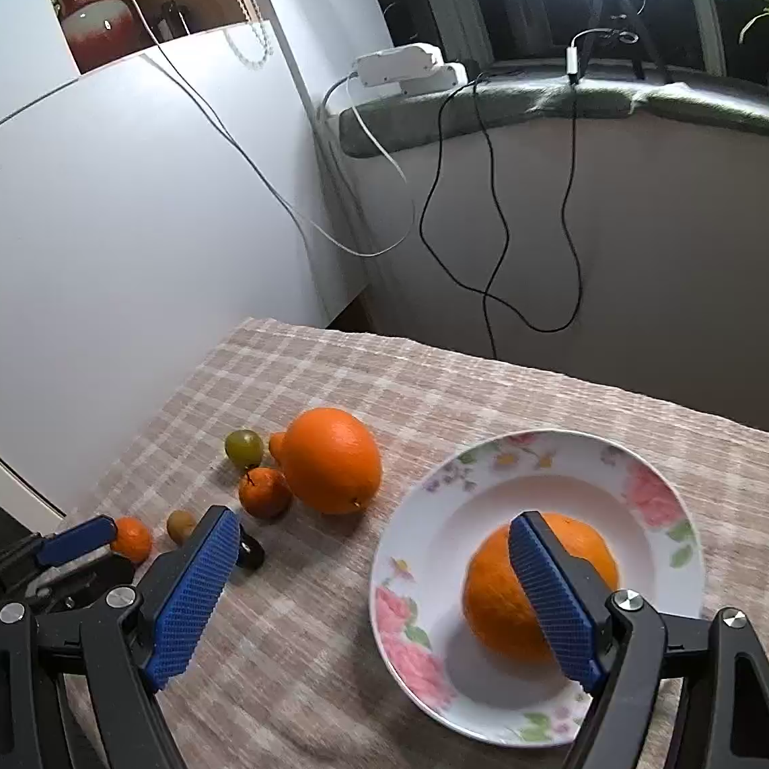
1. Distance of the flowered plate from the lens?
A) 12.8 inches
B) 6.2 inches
B
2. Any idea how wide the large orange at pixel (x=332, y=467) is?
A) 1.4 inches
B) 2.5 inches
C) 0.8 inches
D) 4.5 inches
B
